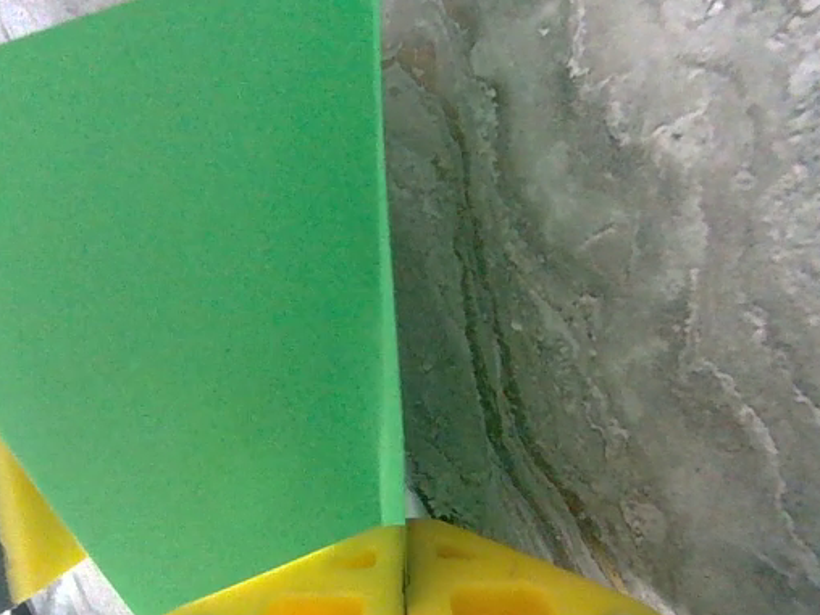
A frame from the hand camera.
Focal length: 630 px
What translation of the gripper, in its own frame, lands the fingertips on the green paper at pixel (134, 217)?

left: 3.9 cm, up: 4.6 cm, forward: 1.7 cm

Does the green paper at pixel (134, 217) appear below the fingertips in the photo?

no

